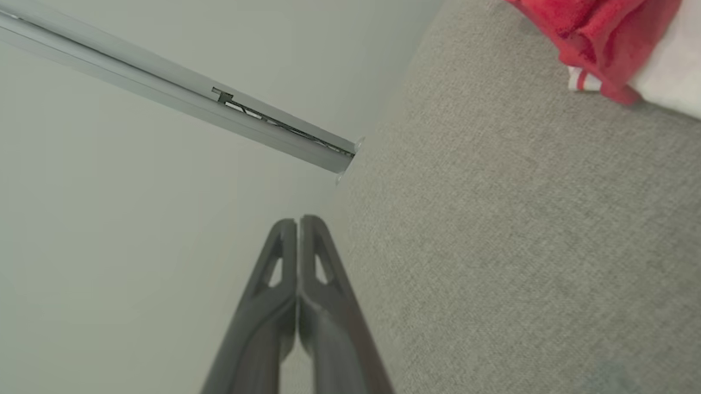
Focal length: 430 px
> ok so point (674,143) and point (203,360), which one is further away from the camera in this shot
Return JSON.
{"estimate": "point (203,360)"}
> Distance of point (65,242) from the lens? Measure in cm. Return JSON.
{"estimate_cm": 72.3}
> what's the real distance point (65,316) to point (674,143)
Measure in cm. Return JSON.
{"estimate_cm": 97.6}
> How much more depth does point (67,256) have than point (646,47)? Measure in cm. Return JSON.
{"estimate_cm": 57.2}
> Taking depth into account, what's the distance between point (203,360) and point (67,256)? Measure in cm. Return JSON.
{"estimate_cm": 35.4}
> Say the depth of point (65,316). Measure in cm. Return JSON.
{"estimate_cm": 79.5}
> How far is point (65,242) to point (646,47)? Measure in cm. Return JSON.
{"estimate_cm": 85.6}
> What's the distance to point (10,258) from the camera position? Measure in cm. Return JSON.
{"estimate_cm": 71.4}
